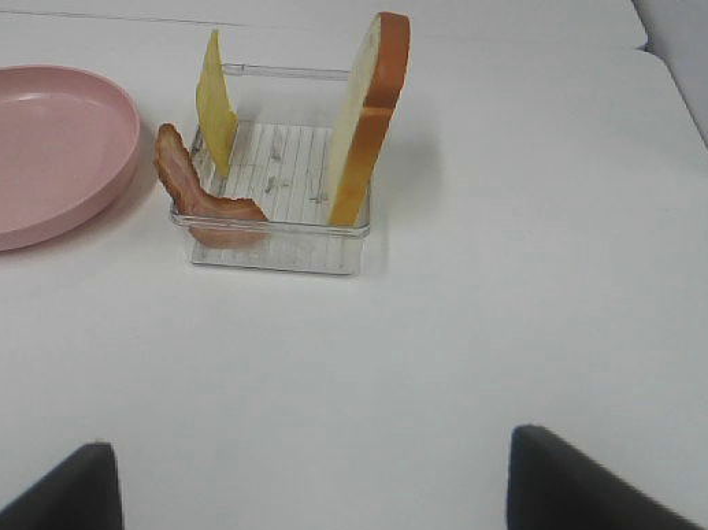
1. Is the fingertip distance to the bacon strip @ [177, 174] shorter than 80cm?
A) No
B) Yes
B)
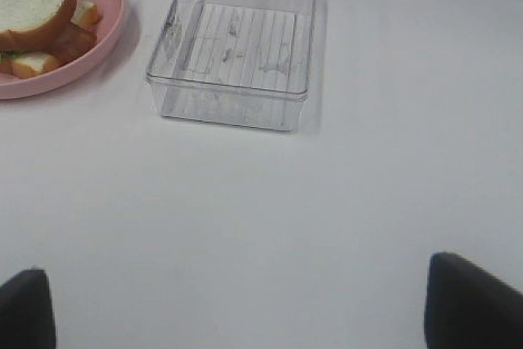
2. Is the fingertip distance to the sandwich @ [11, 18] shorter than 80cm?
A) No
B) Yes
B)
